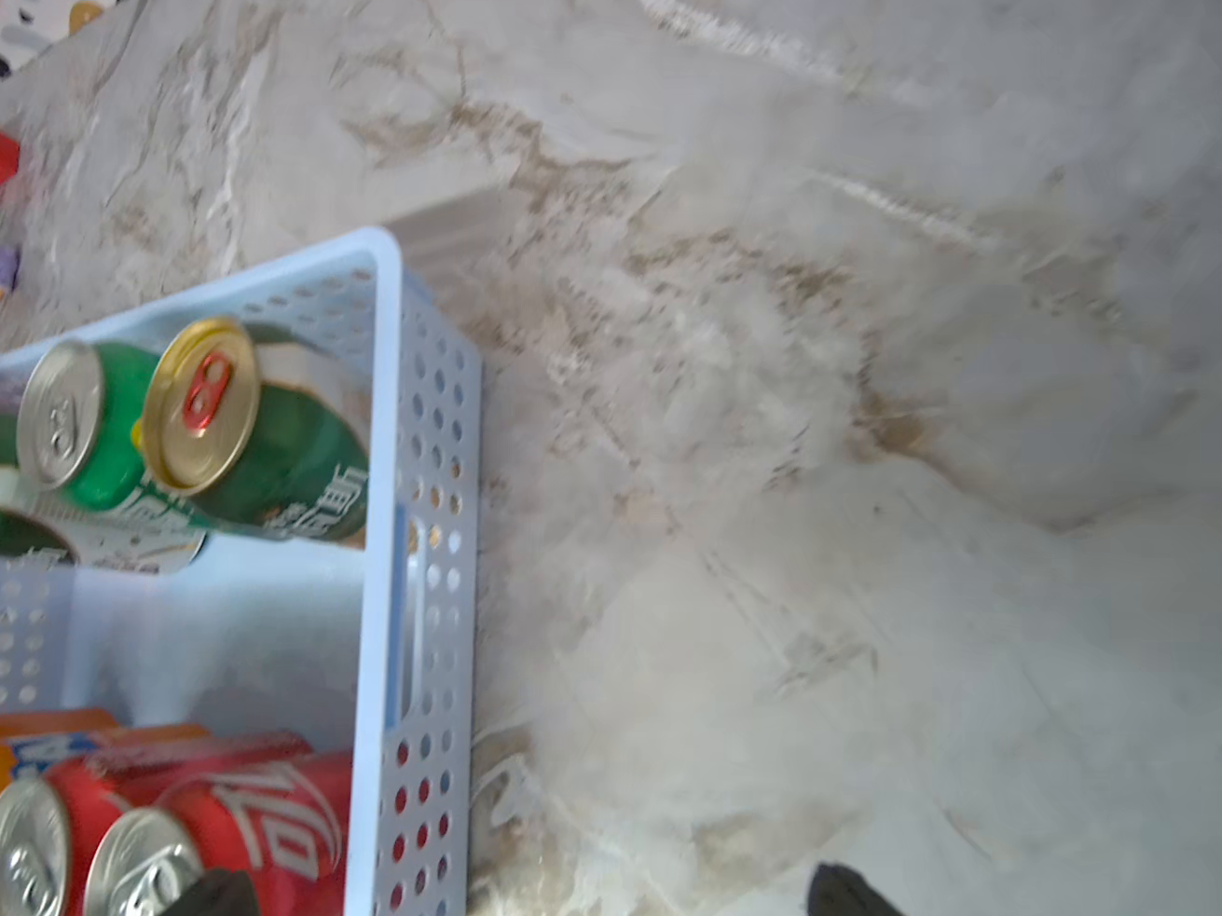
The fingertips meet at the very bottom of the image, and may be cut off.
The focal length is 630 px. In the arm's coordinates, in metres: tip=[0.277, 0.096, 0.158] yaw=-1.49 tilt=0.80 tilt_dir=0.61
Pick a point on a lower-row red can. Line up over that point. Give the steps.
Lower-row red can: at (50, 818)
Spot straight below the gripper: (726, 779)
Gap right in the image ≈ -0.198 m
Gap up in the image ≈ -0.012 m
Image right, in the arm's axes = (cos(yaw), sin(yaw)) = (cos(-1.49), sin(-1.49)) = (0.081, -0.997)
Image up, in the arm's axes = (-sin(yaw), cos(yaw)) = (0.997, 0.081)
Move = gap right × image right + gap up × image up = -0.198 × (0.081, -0.997) + (-0.012) × (0.997, 0.081) = (-0.028, 0.196) m
New position = tip + move = (0.277, 0.096) + (-0.028, 0.196) = (0.249, 0.292) m
Distance to move = √((-0.028)² + 0.196²) = 0.198 m
Lined up before the move (within 0.02 m)? 0.198 ≥ 0.02, so no
